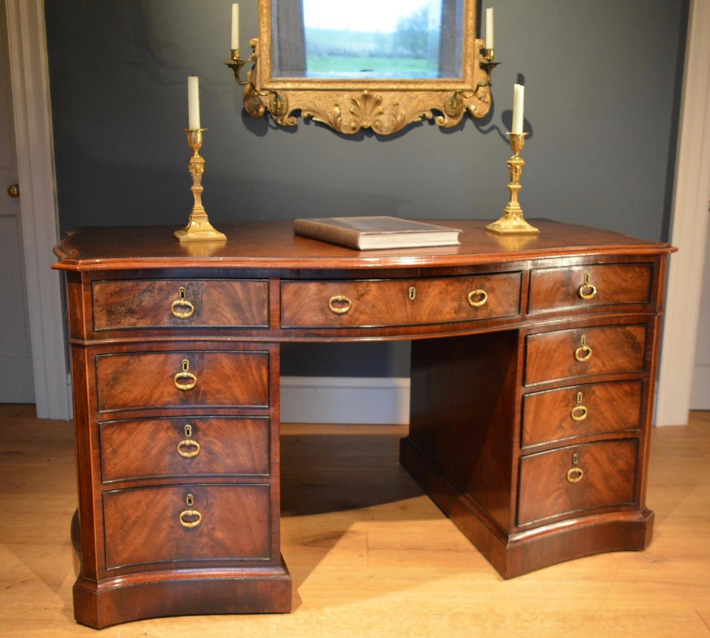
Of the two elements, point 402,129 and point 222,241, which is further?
point 402,129

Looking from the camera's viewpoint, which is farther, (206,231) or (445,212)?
(445,212)

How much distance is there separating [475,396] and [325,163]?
119 cm

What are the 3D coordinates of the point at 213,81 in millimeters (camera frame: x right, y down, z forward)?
(-518, -867, 3020)

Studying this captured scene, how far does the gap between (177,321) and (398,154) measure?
149 cm

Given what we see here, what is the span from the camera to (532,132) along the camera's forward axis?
124 inches

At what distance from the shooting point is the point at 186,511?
201 centimetres

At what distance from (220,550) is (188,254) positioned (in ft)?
2.41

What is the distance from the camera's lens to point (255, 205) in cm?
315

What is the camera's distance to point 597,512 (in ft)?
7.75

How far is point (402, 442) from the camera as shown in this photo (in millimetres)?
2947

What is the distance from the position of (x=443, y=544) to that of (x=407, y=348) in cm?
106

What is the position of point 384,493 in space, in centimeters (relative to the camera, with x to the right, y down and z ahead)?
(10, 58, 274)

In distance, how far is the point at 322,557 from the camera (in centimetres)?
233

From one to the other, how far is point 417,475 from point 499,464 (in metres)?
0.61

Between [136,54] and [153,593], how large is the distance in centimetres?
193

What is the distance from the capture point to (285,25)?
2.92 metres

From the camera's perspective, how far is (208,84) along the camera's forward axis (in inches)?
119

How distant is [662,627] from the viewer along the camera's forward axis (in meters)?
2.01

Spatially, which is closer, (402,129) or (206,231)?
(206,231)

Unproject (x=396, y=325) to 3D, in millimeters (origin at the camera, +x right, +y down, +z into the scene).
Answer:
(98, 15, 1970)
